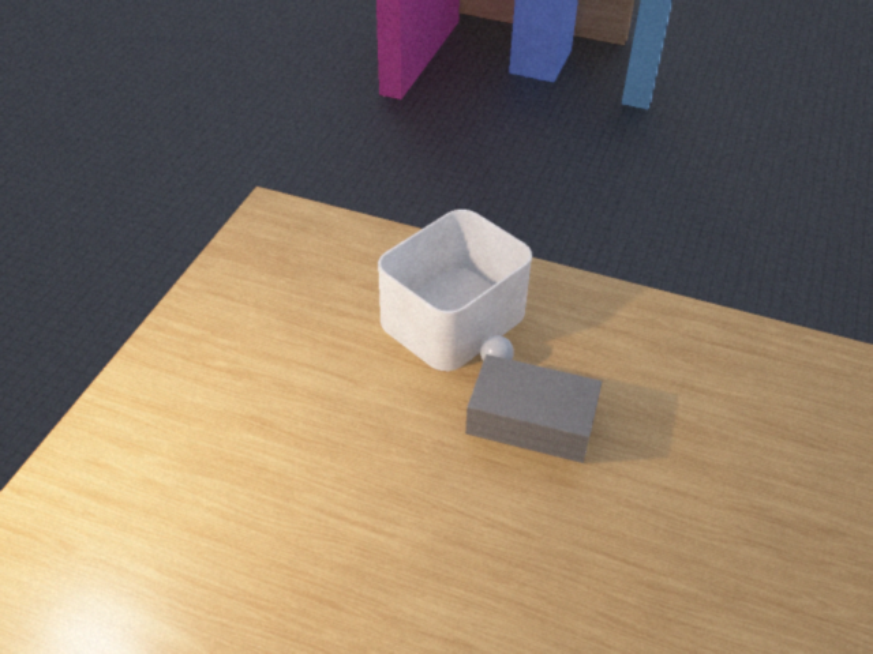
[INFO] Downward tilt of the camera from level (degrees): 46 degrees
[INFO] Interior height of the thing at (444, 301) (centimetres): 9.8 centimetres
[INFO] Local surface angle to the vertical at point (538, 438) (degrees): 0 degrees
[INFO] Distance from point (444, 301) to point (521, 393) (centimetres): 21.5 centimetres
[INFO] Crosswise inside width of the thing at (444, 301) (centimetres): 12.8 centimetres
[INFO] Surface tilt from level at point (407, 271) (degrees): 90 degrees
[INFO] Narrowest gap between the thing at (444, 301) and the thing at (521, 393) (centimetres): 3.5 centimetres
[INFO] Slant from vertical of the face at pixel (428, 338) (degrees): 0 degrees
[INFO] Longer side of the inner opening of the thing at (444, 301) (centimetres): 15.5 centimetres
